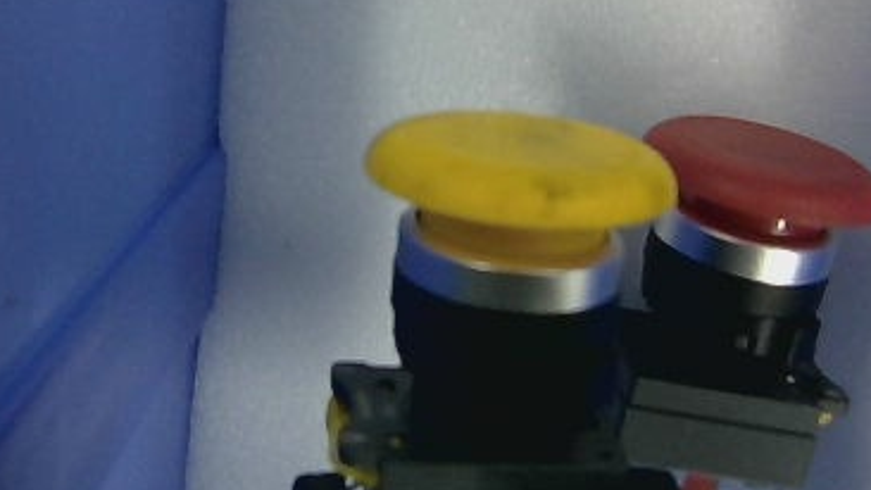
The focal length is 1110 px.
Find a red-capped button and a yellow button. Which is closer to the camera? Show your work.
Red-capped button: pixel (762, 184), depth ~ 17.2 cm
Yellow button: pixel (477, 167), depth ~ 14.3 cm
Comparison: 14.3 < 17.2
Answer: yellow button
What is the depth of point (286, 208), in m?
0.21
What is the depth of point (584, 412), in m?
0.15
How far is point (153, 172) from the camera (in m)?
0.17
